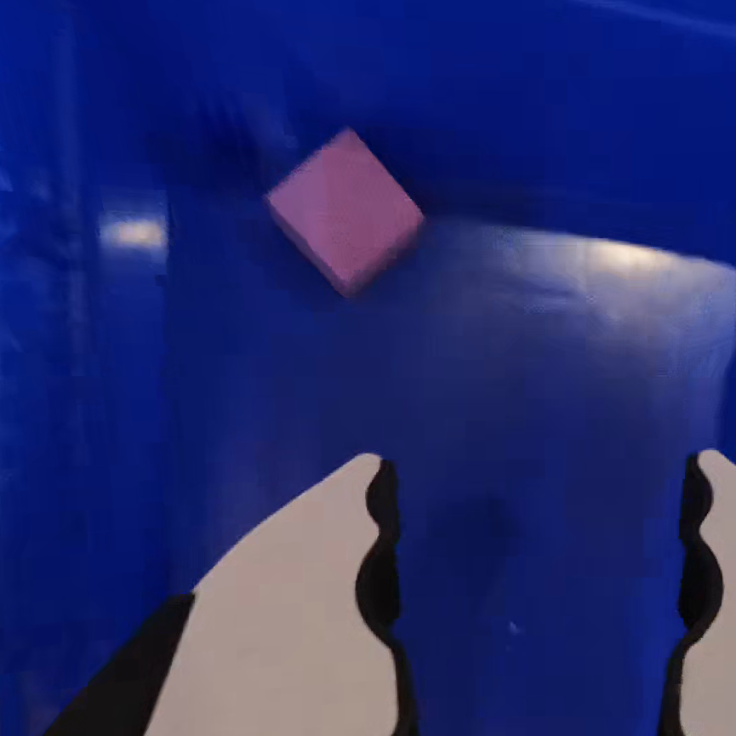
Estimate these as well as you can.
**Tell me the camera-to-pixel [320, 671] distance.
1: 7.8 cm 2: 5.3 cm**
1

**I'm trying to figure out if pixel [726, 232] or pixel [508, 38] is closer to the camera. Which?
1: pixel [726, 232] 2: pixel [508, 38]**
2

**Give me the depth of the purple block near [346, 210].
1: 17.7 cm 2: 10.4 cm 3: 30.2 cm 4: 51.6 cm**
1

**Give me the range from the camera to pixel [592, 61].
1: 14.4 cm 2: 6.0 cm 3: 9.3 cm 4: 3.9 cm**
1

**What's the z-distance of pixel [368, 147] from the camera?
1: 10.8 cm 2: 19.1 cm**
2

